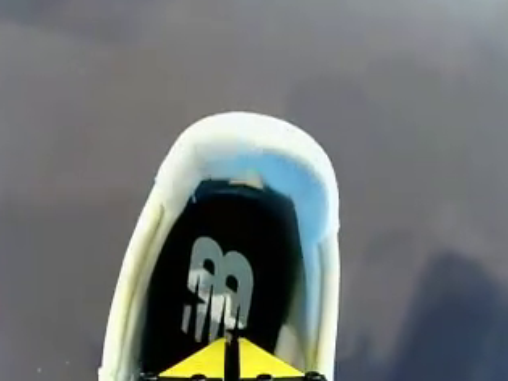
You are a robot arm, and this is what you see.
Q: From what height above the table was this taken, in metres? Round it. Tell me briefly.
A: The camera is 0.19 metres above the table.
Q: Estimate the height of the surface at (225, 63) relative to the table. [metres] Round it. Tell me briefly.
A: Measured up from the table, the surface at (225, 63) is at 0.00 metres.
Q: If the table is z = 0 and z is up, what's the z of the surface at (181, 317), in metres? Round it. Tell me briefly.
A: Relative to the table, the height of the surface at (181, 317) is 0.07 metres.
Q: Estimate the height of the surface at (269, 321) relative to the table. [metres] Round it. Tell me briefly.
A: The surface at (269, 321) is 0.07 metres above the table.
